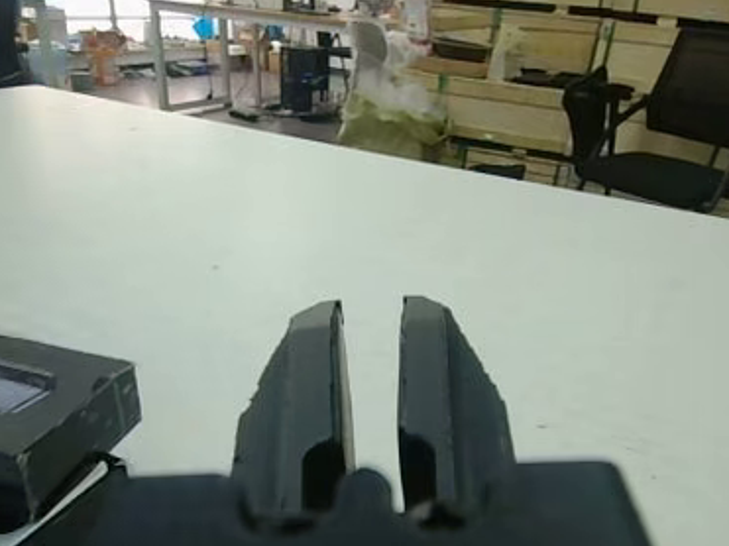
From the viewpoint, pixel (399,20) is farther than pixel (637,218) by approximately 258 cm.
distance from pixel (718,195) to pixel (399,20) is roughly 183 cm
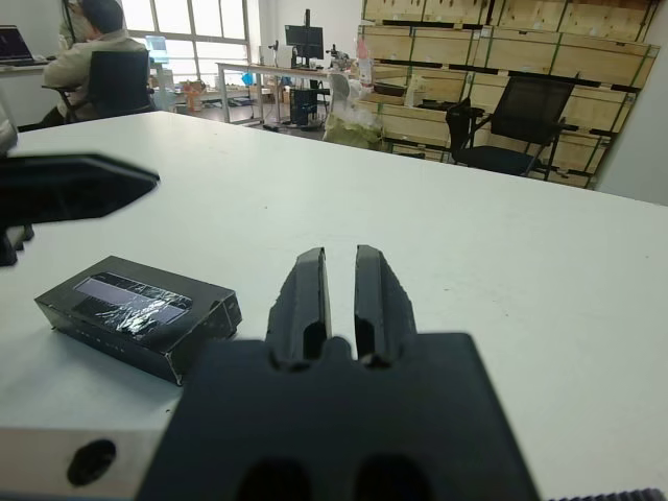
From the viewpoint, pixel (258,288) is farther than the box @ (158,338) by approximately 8 cm.
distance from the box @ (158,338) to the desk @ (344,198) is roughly 31 cm
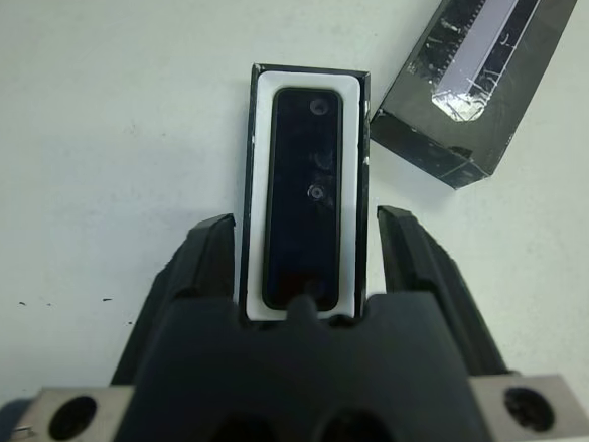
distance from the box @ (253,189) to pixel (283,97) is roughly 4 cm
